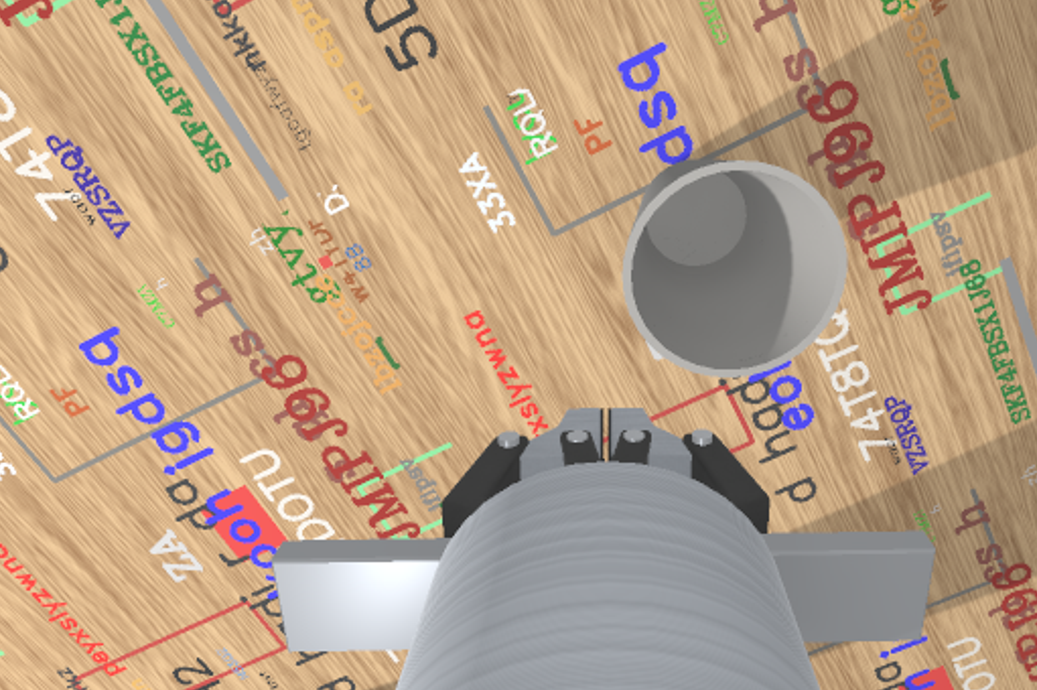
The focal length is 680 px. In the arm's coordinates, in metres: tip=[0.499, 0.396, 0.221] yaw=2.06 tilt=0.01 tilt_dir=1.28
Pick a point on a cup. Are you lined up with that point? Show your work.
Cup: at (733, 266)
Spot straight below the gripper: (602, 270)
Offset right in the picture ≈ 0.059 m
Offset up in the picture ≈ 0.007 m
Picture right, in the arm's axes = (cos(yaw), sin(yaw)) = (cos(2.06), sin(2.06)) = (-0.470, 0.883)
Picture up, in the arm's axes = (-sin(yaw), cos(yaw)) = (-0.883, -0.470)
Move = offset right × picture right + offset up × picture up = 0.059 × (-0.470, 0.883) + 0.007 × (-0.883, -0.470) = (-0.034, 0.049) m
Target = tip + move = (0.499, 0.396) + (-0.034, 0.049) = (0.465, 0.445) m
Length of the move = √((-0.034)² + 0.049²) = 0.060 m
Lined up (within 0.02 m)? 0.060 ≥ 0.02, so no
